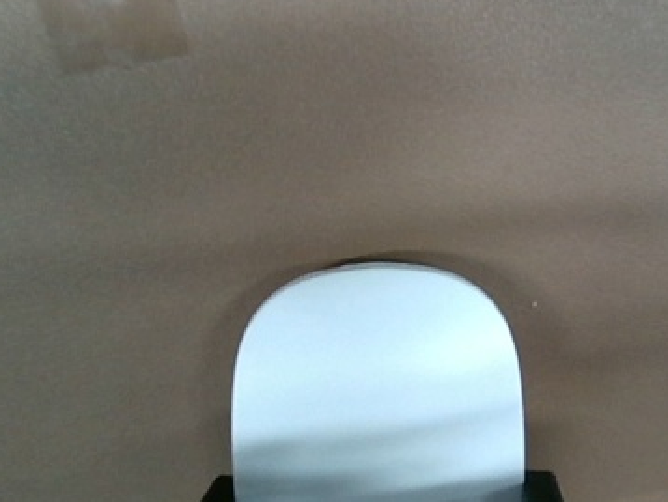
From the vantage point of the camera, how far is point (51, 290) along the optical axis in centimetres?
15.3

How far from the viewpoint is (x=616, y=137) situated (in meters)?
0.140

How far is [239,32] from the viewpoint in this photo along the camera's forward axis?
0.136 metres

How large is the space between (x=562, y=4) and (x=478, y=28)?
1.7cm

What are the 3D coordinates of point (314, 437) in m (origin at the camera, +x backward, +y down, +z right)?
(-0.146, 0.037, -0.003)

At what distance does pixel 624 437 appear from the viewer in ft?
0.531

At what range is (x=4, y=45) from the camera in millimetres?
138

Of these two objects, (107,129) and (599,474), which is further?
(599,474)

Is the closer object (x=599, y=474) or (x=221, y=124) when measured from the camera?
(x=221, y=124)

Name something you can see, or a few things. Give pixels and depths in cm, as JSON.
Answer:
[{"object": "mouse", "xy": [375, 415], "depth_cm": 14.4}]

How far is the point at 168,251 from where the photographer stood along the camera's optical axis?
15.0cm

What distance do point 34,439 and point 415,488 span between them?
0.082 metres

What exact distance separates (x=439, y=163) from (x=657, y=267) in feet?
0.175

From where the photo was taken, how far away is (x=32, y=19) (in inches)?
5.37

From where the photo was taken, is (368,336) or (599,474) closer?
(368,336)

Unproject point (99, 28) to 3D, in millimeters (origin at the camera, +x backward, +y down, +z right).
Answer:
(-137, -40, -42)

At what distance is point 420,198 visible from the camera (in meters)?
0.145

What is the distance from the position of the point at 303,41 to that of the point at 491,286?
0.063 metres
